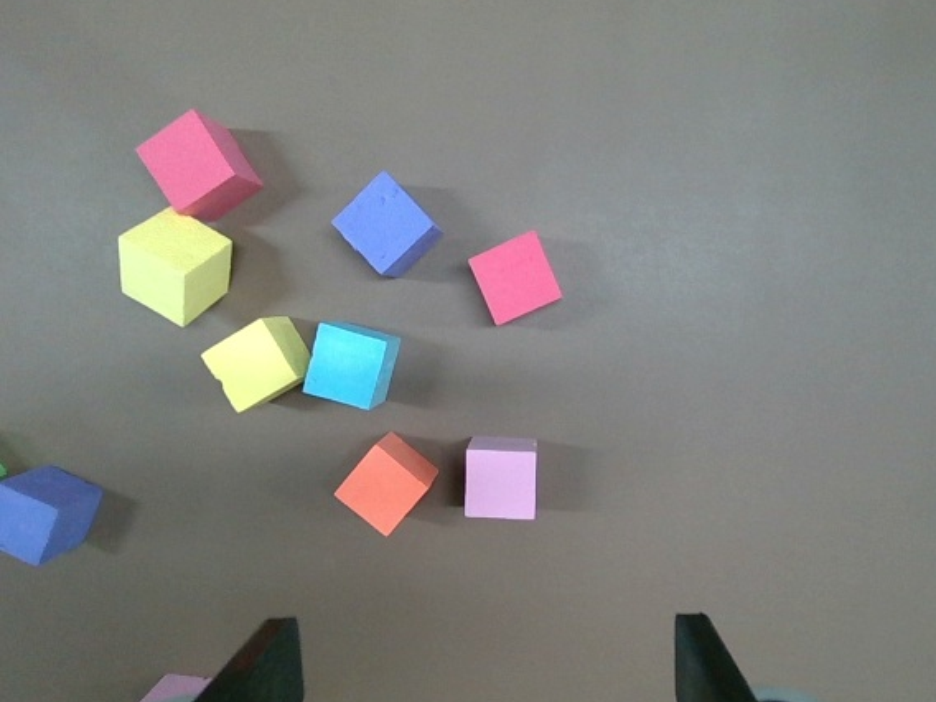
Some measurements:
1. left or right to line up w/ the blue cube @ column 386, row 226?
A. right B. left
B
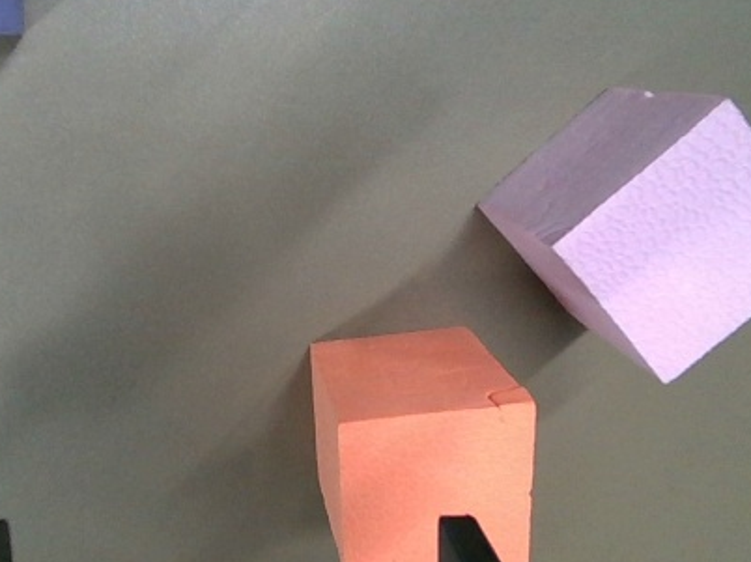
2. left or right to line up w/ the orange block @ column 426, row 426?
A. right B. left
A
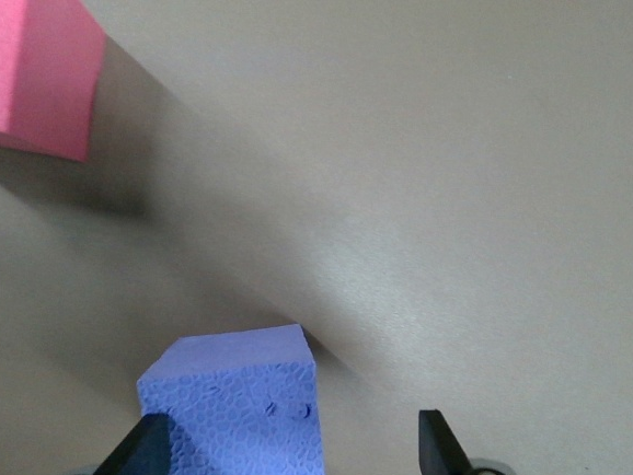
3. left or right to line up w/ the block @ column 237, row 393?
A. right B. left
B
